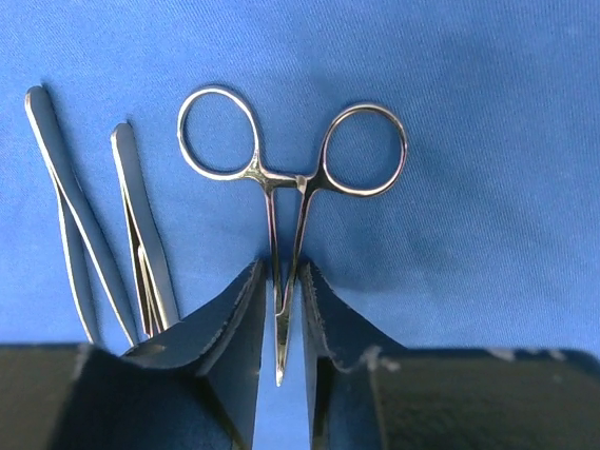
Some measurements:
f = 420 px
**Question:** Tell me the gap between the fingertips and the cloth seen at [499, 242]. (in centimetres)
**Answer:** approximately 7.1 centimeters

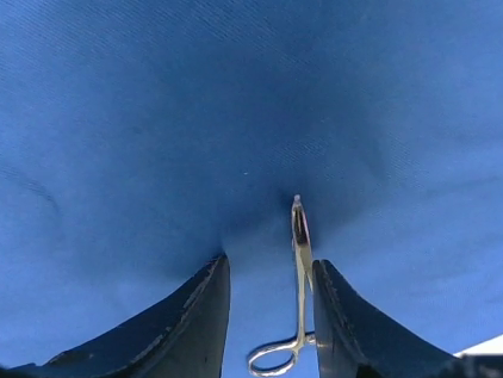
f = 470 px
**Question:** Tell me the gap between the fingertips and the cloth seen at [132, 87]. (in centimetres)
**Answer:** approximately 7.1 centimeters

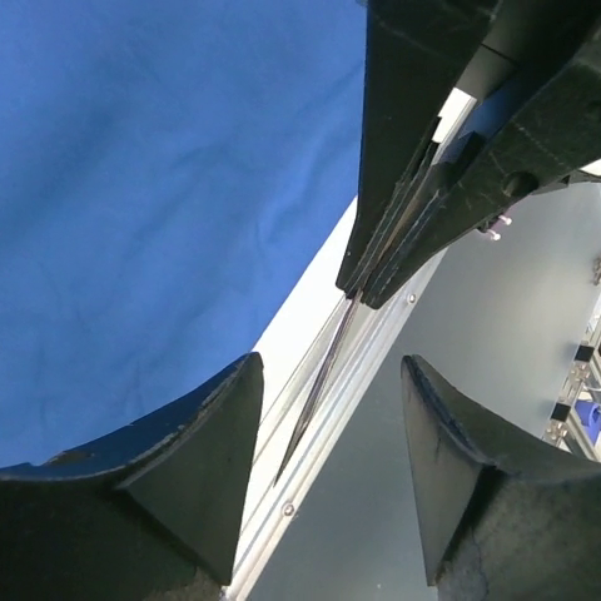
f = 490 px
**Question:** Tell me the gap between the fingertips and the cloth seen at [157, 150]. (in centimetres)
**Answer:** approximately 23.7 centimeters

